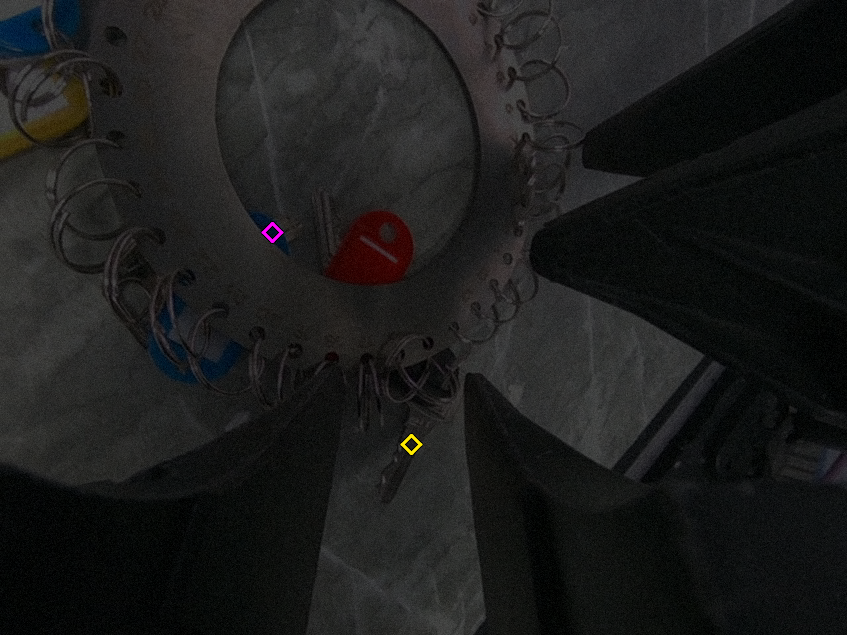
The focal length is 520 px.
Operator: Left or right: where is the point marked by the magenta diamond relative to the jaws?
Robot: Left.
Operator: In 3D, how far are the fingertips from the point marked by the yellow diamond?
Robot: 0.039 metres.
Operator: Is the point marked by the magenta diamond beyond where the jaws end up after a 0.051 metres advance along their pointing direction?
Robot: No.
